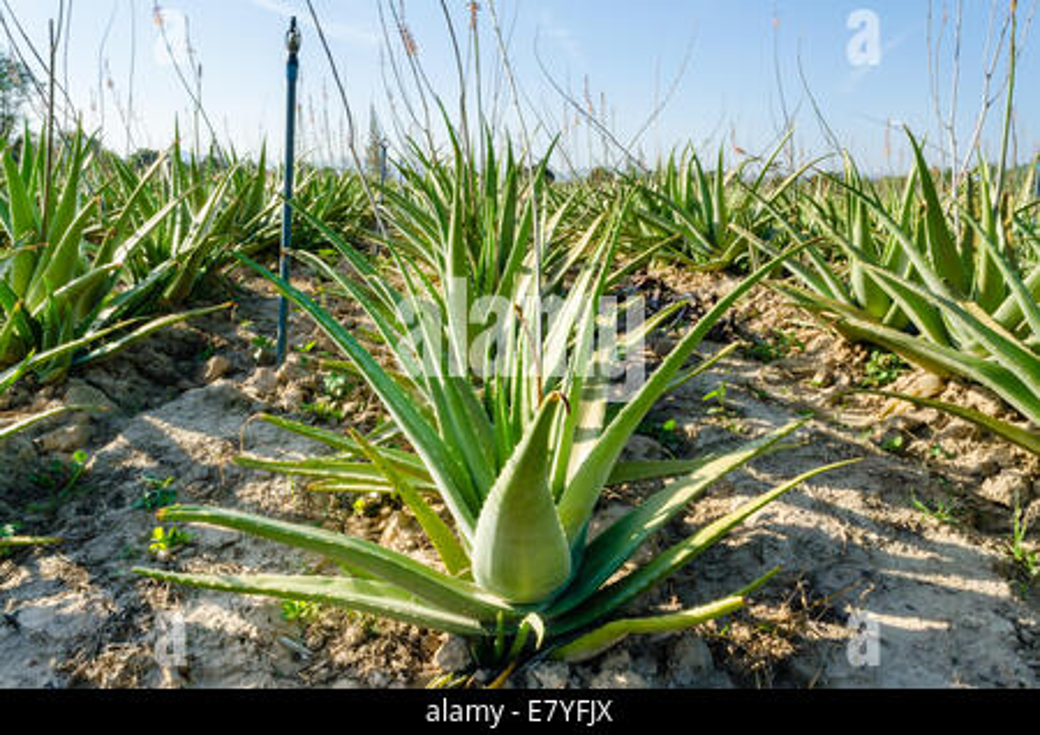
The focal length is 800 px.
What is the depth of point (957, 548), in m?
1.84
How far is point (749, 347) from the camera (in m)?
2.90
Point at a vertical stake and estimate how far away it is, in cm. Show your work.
Position in the image: (287, 192)
Edges: (278, 364), (292, 21)
Size in pixels = √((292 − 278)² + (364 − 21)²) = 343 px
Real size ≈ 98.0 cm
Depth = focal length × real size ÷ size in pixels = 800 × 98.0 ÷ 343 = 228.6 cm
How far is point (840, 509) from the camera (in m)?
1.98
